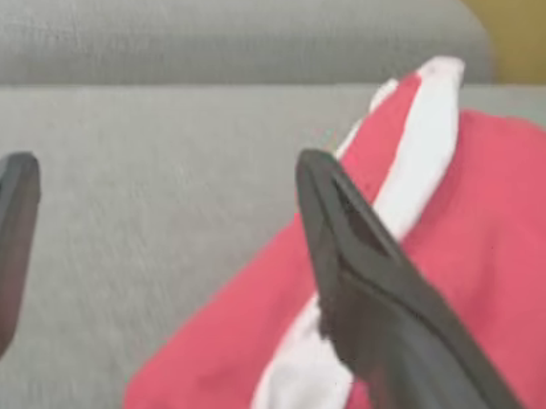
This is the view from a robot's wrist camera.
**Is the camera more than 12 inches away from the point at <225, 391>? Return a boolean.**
False

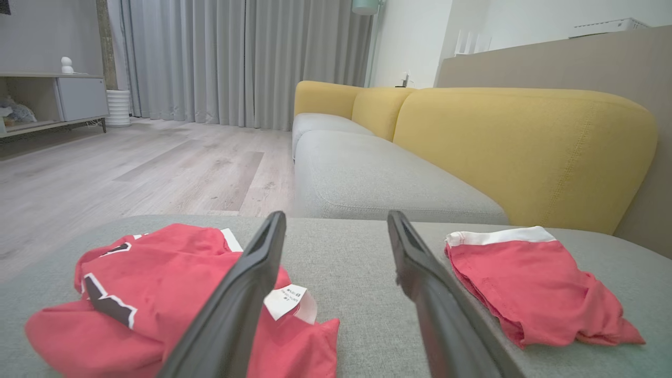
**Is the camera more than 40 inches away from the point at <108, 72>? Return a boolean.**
True

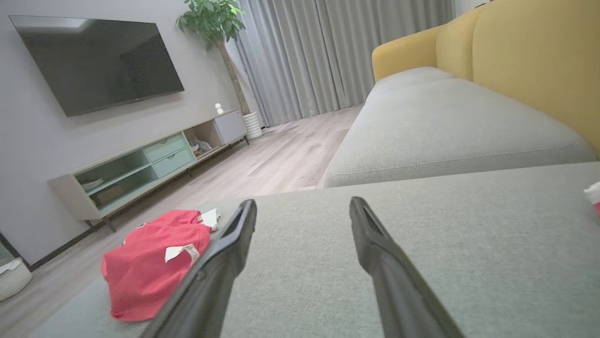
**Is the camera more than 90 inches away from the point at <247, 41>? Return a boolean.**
True

